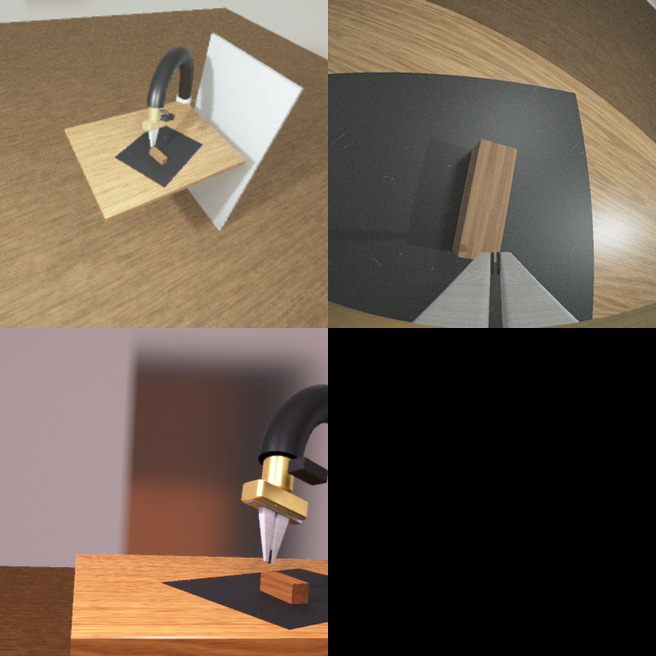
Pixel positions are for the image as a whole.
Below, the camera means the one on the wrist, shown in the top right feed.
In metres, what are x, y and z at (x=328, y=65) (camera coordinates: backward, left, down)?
(-0.174, 0.169, -0.101)

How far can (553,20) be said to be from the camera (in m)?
1.515

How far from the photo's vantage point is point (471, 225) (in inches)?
6.19

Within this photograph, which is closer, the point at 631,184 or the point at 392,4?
the point at 392,4

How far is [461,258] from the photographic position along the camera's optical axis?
179 millimetres

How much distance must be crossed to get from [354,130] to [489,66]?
151 mm

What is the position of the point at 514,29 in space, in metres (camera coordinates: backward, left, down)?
(-1.355, -0.150, -0.923)

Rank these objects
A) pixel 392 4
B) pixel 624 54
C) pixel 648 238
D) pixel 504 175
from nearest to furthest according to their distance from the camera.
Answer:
1. pixel 504 175
2. pixel 392 4
3. pixel 648 238
4. pixel 624 54

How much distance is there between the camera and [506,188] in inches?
6.73

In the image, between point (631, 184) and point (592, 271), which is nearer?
point (592, 271)

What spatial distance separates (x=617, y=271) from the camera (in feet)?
0.747

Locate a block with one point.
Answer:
(484, 200)

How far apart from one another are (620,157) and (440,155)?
22.3cm

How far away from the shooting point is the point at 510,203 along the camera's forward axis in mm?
202

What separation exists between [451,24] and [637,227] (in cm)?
35.0

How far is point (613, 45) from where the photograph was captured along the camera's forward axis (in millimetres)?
1718

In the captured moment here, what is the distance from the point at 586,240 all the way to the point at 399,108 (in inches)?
9.11

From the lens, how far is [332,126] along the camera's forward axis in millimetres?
166
